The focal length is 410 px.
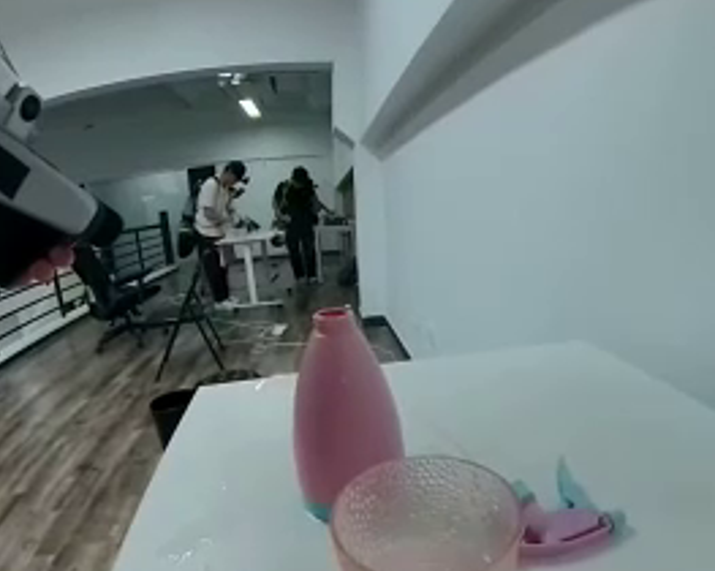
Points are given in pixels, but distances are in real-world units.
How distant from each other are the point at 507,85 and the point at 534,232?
435 mm

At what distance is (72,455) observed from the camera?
1.840m

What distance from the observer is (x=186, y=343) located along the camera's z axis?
3.481 m

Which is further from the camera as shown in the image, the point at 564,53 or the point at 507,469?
the point at 564,53

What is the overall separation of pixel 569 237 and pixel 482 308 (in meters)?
0.532

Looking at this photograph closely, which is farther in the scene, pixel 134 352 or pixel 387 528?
pixel 134 352

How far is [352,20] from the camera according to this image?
3.232 meters

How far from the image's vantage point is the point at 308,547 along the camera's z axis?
249mm

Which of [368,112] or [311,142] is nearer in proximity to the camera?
[368,112]

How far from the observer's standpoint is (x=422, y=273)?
2.069 m

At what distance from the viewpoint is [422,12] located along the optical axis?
1.243m

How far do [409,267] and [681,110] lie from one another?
6.406 ft

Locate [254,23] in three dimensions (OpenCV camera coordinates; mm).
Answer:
(-851, -2064, 3175)

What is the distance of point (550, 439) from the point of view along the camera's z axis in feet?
1.134

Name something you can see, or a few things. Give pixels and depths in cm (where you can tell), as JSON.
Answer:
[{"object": "pink bottle-shaped container", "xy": [349, 420], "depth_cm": 25.9}, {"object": "translucent pink cup", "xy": [430, 564]}]

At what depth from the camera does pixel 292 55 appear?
323.0 cm

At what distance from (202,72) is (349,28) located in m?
1.169

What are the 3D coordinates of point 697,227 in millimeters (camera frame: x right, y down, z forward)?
(433, -101, 438)
